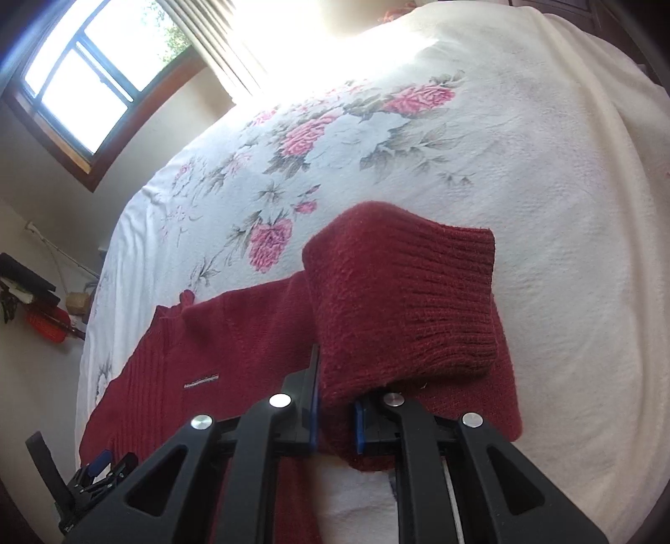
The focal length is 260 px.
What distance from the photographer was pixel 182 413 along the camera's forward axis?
25.9cm

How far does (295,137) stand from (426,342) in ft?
1.61

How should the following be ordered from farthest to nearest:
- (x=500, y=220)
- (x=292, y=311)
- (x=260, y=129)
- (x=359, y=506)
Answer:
1. (x=260, y=129)
2. (x=292, y=311)
3. (x=500, y=220)
4. (x=359, y=506)

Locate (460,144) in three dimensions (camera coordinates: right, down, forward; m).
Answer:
(0.141, -0.159, 0.234)

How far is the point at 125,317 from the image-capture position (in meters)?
0.53

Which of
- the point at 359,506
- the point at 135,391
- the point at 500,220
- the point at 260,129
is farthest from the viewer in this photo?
the point at 260,129

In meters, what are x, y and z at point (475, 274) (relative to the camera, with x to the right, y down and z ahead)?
(0.066, -0.005, 0.108)

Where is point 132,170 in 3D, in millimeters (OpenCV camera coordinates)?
(-1496, -847, 1300)

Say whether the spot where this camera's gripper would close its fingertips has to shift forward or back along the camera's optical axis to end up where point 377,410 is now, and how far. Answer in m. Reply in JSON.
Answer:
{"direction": "back", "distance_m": 0.054}

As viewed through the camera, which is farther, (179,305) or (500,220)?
(179,305)

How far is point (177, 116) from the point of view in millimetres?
1149

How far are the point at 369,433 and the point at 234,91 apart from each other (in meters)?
1.57

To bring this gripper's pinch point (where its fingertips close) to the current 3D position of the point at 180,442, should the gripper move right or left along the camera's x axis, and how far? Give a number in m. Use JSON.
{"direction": "left", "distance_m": 0.044}

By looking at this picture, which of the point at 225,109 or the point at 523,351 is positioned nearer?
the point at 523,351

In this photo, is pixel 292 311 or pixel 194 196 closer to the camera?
pixel 292 311

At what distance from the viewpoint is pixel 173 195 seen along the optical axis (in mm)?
706

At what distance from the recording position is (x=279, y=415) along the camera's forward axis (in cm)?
7.0

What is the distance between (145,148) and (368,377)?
201.3 centimetres

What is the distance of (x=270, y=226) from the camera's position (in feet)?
1.13

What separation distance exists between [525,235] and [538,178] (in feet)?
0.24

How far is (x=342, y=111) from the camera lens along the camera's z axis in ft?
1.33

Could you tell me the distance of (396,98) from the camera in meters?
0.34

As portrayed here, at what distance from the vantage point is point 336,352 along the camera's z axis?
0.282 feet

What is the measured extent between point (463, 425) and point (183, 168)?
109.1 cm

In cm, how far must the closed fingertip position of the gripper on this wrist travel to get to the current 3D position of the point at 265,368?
12.5

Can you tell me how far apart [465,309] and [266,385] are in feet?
0.61

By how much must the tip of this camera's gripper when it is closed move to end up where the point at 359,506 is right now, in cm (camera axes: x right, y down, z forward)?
(1.6, 12.1, 0.3)
